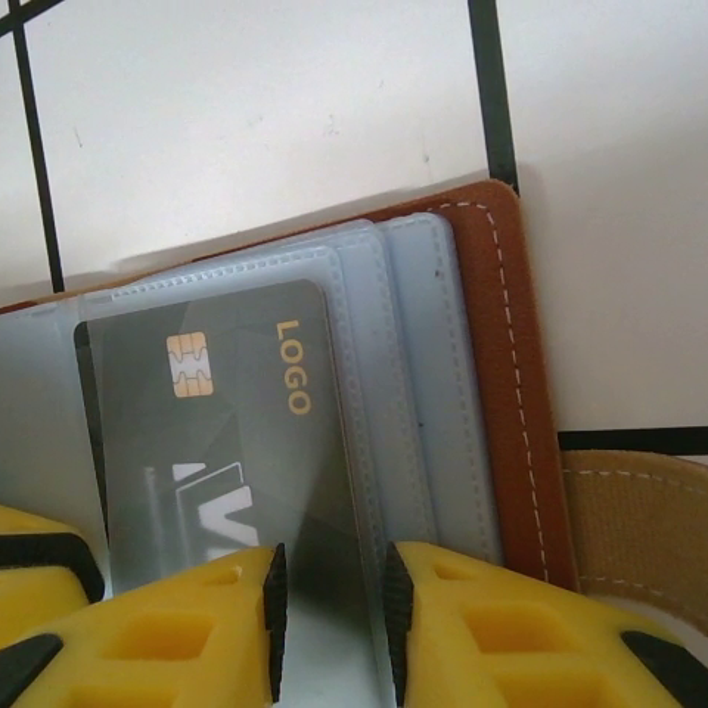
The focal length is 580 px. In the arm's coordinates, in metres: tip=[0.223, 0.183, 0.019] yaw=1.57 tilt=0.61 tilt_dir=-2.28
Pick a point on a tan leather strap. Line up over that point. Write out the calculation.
Tan leather strap: at (674, 534)
Spot straight below the gripper: (338, 575)
Gap right in the picture ≈ 0.046 m
Gap up in the picture ≈ 0.010 m
Picture right, in the arm's axes = (cos(yaw), sin(yaw)) = (cos(1.57), sin(1.57)) = (0.001, 1.000)
Picture up, in the arm's axes = (-sin(yaw), cos(yaw)) = (-1.000, 0.001)
Move = gap right × picture right + gap up × picture up = 0.046 × (0.001, 1.000) + 0.010 × (-1.000, 0.001) = (-0.010, 0.046) m
Goal = tip + move = (0.223, 0.183) + (-0.010, 0.046) = (0.213, 0.229) m
Distance to move = √((-0.010)² + 0.046²) = 0.047 m
Lined up to begin with (within 0.02 m)? 0.047 ≥ 0.02, so no
